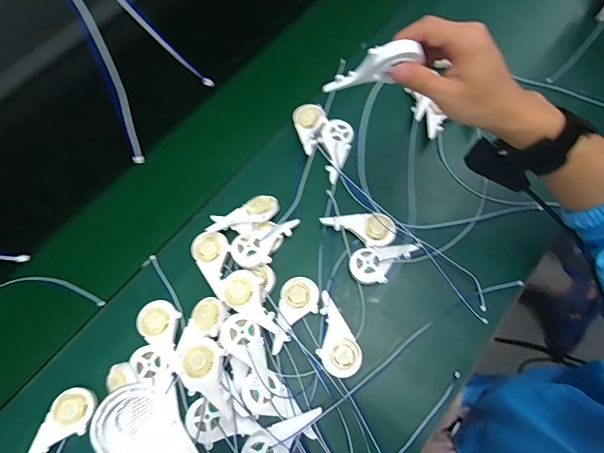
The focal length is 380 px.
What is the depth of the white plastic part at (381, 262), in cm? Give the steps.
Opposite edges: (351, 254), (419, 249)
Actual size ≈ 8.5 cm
Size in the image = √((419 - 351)² + (254 - 249)²) = 68 px
Distance = focal length × actual size / size in the image = 380 × 8.5 / 68 = 47.5 cm
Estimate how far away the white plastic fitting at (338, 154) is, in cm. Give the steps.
Opposite edges: (346, 122), (330, 183)
Actual size ≈ 9.0 cm
Size in the image = √((346 - 330)² + (183 - 122)²) = 63 px
Distance = focal length × actual size / size in the image = 380 × 9.0 / 63 = 54.3 cm
